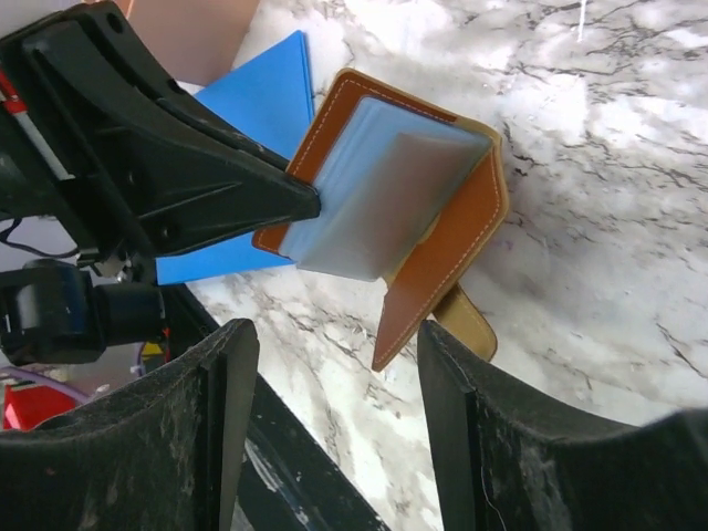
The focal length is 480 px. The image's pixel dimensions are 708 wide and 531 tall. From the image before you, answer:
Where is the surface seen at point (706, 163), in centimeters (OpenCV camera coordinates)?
(13.2, -3.8, 17.9)

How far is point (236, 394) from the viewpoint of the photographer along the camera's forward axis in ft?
0.390

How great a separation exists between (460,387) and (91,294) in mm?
439

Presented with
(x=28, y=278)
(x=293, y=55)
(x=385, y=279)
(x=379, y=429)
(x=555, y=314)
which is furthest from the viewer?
(x=28, y=278)

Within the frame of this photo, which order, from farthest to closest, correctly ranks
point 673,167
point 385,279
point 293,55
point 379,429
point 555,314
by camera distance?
point 293,55 > point 379,429 > point 385,279 > point 555,314 > point 673,167

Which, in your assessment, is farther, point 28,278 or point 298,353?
point 28,278

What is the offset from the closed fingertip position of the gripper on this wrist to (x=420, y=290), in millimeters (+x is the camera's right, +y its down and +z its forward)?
(35, -9, 64)

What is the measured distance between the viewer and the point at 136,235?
217mm

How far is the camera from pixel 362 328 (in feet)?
1.013

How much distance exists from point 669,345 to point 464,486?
150 millimetres

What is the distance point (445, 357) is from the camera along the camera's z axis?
0.108m

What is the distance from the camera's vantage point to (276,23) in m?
0.355

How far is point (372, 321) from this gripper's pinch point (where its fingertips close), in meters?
0.155

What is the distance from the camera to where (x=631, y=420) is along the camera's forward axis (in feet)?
0.658

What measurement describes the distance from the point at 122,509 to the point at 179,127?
6.54 inches

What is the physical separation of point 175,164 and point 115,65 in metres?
0.045

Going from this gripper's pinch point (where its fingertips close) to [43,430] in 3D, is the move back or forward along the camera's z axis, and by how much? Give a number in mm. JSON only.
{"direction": "back", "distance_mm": 84}

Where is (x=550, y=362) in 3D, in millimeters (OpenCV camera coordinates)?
(92, 45, 224)

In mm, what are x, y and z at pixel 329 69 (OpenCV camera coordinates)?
(-16, -130, 318)

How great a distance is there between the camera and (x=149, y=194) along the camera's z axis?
21.2 cm

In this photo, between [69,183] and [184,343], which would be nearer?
[69,183]

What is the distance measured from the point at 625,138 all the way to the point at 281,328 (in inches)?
10.23

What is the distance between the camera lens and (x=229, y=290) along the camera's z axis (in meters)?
0.417

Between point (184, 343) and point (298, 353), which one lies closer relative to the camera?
point (298, 353)

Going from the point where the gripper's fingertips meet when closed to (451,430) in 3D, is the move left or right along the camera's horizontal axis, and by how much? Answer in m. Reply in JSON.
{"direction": "right", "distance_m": 0.025}

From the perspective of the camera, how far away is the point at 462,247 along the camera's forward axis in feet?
0.628

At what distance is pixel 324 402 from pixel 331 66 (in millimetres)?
229
